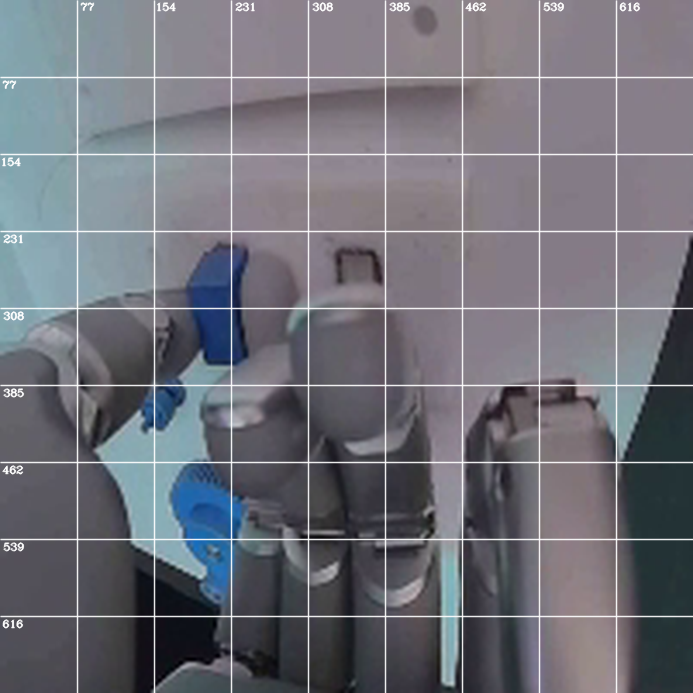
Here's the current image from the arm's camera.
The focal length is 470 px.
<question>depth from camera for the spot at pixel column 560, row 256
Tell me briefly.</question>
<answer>Close to 10.4 centimetres.</answer>
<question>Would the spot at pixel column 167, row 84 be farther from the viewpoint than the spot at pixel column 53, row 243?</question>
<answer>No</answer>
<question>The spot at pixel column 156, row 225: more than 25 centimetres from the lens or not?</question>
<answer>No</answer>
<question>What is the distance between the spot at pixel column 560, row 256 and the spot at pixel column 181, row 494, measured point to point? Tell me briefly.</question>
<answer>~16.8 centimetres</answer>
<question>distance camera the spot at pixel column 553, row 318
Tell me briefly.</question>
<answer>About 11.2 centimetres.</answer>
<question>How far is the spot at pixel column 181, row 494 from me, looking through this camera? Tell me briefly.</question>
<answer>It's roughly 19.7 centimetres from the lens.</answer>
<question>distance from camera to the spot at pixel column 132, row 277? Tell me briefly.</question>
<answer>It's about 14.0 centimetres away.</answer>
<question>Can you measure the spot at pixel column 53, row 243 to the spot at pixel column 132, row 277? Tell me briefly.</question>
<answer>Around 4.6 centimetres, point to point.</answer>
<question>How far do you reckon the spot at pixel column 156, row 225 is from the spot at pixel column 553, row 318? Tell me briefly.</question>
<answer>Around 10.7 centimetres, point to point.</answer>
